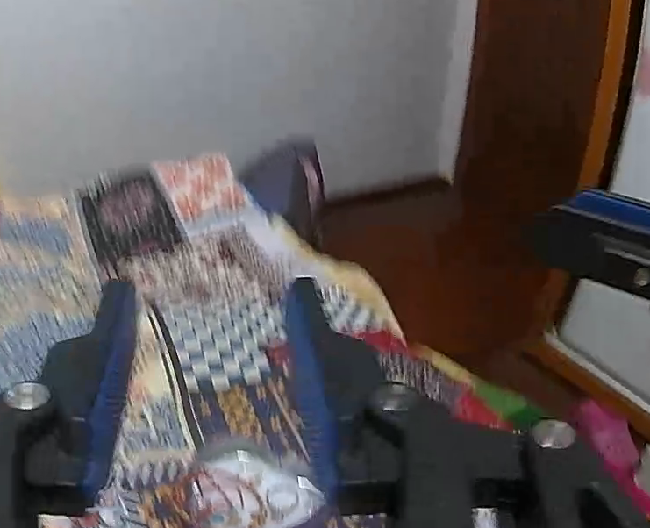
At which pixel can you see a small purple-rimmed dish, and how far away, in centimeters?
[256, 504], 34.1 centimeters

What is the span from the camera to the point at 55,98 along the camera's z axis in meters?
1.282

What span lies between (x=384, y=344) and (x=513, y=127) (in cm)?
173.2

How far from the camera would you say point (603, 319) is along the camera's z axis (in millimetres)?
1256

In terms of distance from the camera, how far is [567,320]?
4.430 ft

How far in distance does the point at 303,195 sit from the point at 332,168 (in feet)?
1.478

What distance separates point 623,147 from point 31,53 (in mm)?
1509

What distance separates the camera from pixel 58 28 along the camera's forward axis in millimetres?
1193

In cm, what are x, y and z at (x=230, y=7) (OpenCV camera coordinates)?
(-26.7, -76.1, 146.1)

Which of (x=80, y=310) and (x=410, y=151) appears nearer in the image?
(x=80, y=310)

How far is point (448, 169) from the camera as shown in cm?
238.1

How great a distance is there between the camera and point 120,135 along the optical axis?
145.2 centimetres

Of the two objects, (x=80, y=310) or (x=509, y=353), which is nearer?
(x=80, y=310)

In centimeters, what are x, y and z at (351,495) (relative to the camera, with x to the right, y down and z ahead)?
(0.5, 3.3, 7.2)

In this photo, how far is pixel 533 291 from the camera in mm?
1811

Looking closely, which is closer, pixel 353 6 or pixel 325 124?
pixel 353 6

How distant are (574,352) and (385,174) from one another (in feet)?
3.802

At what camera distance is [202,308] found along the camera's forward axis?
560mm
